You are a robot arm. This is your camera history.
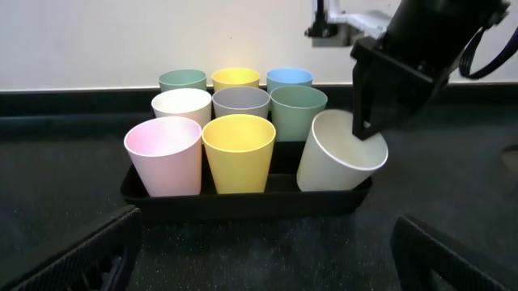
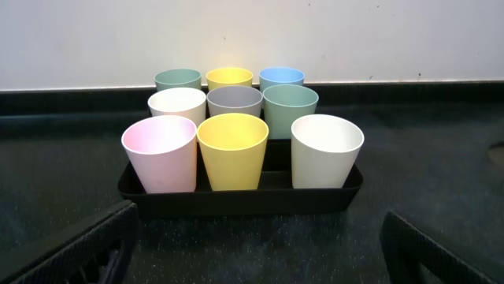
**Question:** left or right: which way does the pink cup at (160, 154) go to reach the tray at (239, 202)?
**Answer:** Right

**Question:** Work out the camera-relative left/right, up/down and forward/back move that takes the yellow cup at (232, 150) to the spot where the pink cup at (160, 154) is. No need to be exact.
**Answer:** Left by 7 cm, then down by 0 cm, then back by 1 cm

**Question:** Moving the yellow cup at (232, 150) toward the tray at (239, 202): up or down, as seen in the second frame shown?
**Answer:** Down

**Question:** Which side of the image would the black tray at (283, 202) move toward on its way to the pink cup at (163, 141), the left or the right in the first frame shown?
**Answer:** Left

